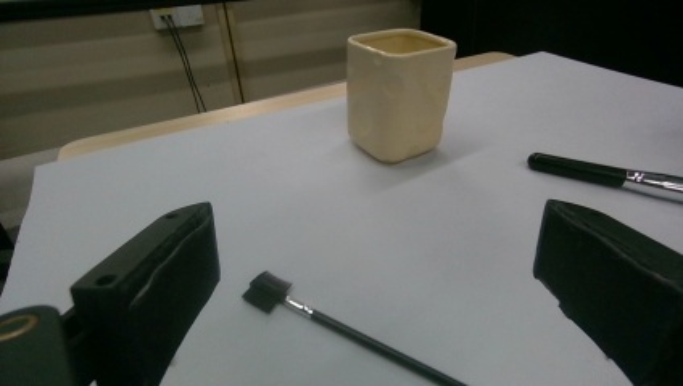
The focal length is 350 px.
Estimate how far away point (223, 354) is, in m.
0.20
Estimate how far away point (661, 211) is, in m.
0.29
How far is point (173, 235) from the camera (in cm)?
7.2
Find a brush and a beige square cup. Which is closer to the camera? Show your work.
Brush: at (266, 293), depth: about 22.5 cm
Beige square cup: at (400, 60), depth: about 28.3 cm
Depths: 22.5 < 28.3
Closer to the camera: brush
